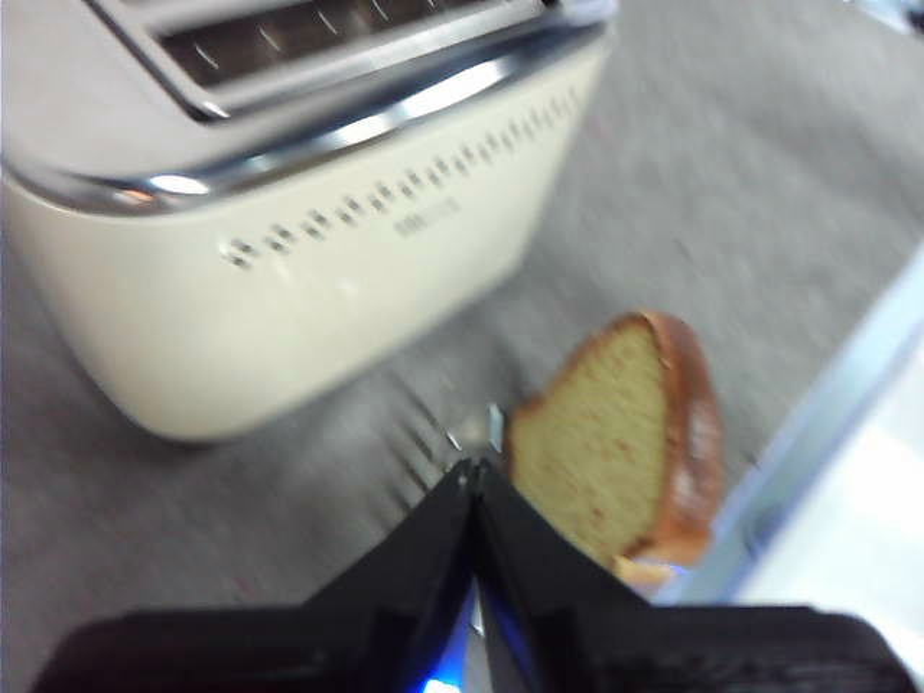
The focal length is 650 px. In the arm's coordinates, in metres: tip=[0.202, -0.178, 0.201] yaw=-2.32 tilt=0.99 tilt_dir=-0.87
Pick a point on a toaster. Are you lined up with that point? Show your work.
Toaster: pixel (288, 273)
Where the gripper would land if lowered vertically: (398, 663)
Gap right in the image ≈ -0.055 m
Gap up in the image ≈ 0.102 m
Image right, in the arm's axes = (cos(yaw), sin(yaw)) = (cos(-2.32), sin(-2.32)) = (-0.681, -0.732)
Image up, in the arm's axes = (-sin(yaw), cos(yaw)) = (0.732, -0.681)
Move = gap right * image right + gap up * image up = -0.055 * (-0.681, -0.732) + 0.102 * (0.732, -0.681) = (0.112, -0.029) m
New position = tip + move = (0.202, -0.178) + (0.112, -0.029) = (0.314, -0.207) m
Distance to move = sqrt(0.112^2 + (-0.029)^2) = 0.116 m
Lined up (within 0.02 m)? 0.116 >= 0.02, so no
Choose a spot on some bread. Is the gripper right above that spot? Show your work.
Bread: pixel (615, 433)
Where the gripper would land if lowered vertically: (398, 663)
Gap right in the image ≈ 0.071 m
Gap up in the image ≈ 0.063 m
Image right, in the arm's axes = (cos(yaw), sin(yaw)) = (cos(-2.32), sin(-2.32)) = (-0.681, -0.732)
Image up, in the arm's axes = (-sin(yaw), cos(yaw)) = (0.732, -0.681)
Move = gap right * image right + gap up * image up = 0.071 * (-0.681, -0.732) + 0.063 * (0.732, -0.681) = (-0.002, -0.095) m
New position = tip + move = (0.202, -0.178) + (-0.002, -0.095) = (0.200, -0.273) m
Distance to move = sqrt((-0.002)^2 + (-0.095)^2) = 0.095 m
Lined up (within 0.02 m)? 0.095 >= 0.02, so no
